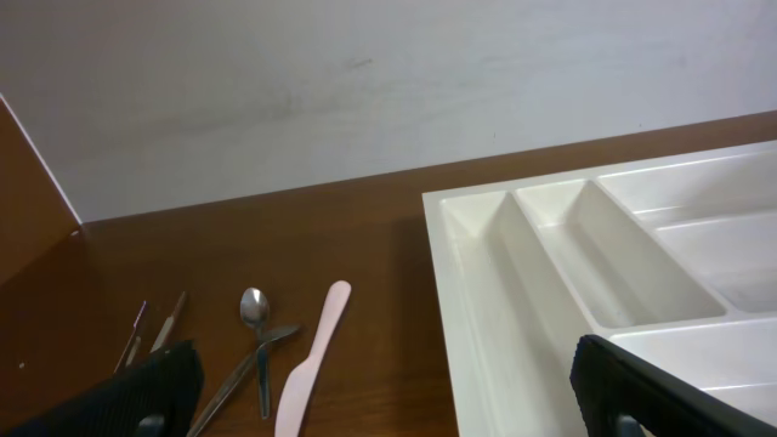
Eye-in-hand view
> In a top-to-bottom list of what's in the photo, would the pink knife @ (x=298, y=387) be placed after the spoon @ (x=255, y=307)?
Yes
> Which of the spoon @ (x=255, y=307) or the pink knife @ (x=298, y=387) would a wiper moving upward from the image's bottom border reach sooner?
The pink knife
> Scanning the camera image from right to left, does the spoon @ (x=255, y=307) show up later than the gripper?
Yes
> Turn this photo upside down. Is the pink knife @ (x=298, y=387) then to the right or left of the gripper?
Right
> If air were blown at the tray @ (x=622, y=250) from the photo's middle outward, which way would the tray @ (x=622, y=250) be pushed, left or right?
Right
> Quick one, camera's view: which side of the spoon @ (x=255, y=307) is farther from the gripper, left or right?
Left
